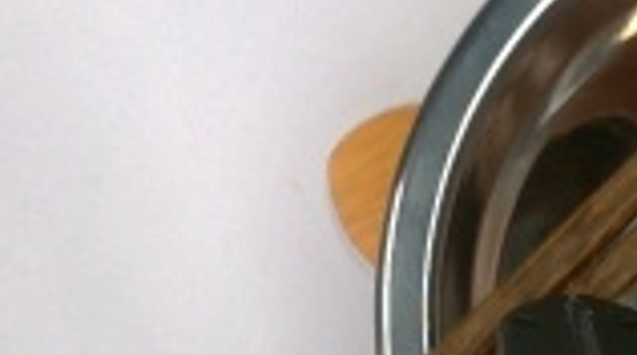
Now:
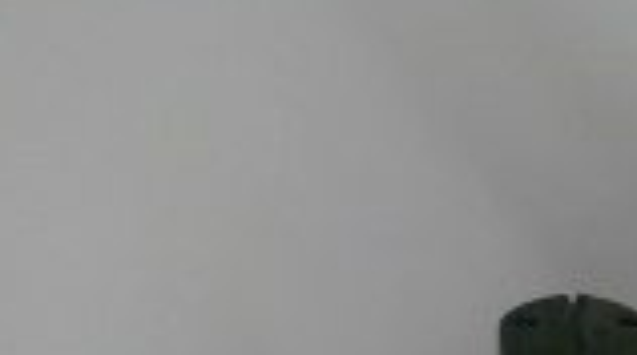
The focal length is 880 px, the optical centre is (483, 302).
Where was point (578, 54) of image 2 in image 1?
out of view
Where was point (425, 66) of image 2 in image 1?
out of view
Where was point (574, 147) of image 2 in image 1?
out of view
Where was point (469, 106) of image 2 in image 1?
out of view
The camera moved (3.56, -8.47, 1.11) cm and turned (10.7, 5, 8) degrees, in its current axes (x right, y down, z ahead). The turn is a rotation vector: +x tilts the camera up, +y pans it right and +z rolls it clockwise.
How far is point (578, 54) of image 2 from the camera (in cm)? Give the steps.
In image 1: out of view, so can't triangulate
Depth by eye ≈ 21.0 cm
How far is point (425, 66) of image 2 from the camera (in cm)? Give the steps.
In image 1: out of view, so can't triangulate
Depth by eye ≈ 20.9 cm
